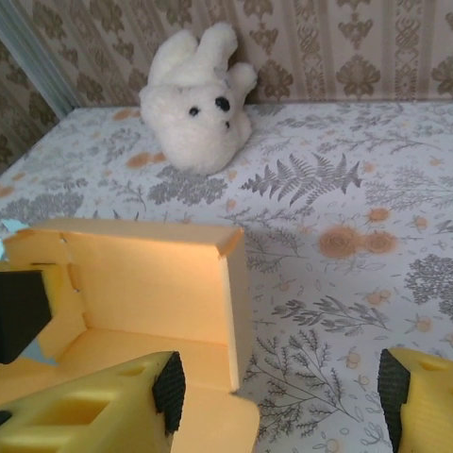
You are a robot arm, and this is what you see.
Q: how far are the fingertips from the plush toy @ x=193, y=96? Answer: Around 44.7 cm, I'd say.
